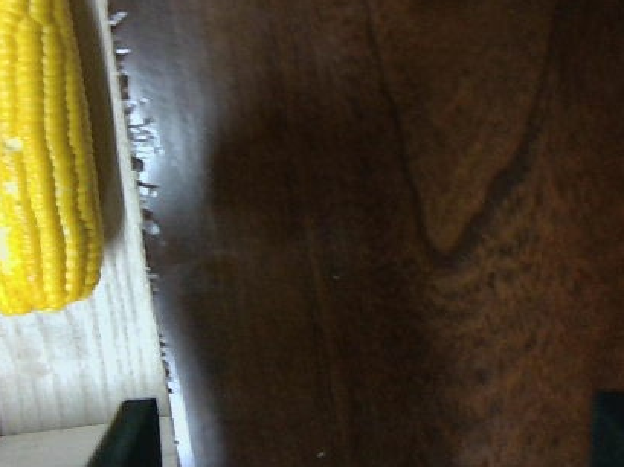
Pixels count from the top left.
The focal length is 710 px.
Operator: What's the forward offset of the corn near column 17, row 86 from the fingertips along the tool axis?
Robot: 10.9 cm.
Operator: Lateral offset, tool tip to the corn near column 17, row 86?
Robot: 12.3 cm to the left.
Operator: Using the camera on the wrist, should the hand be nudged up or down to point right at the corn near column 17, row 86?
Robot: Up.
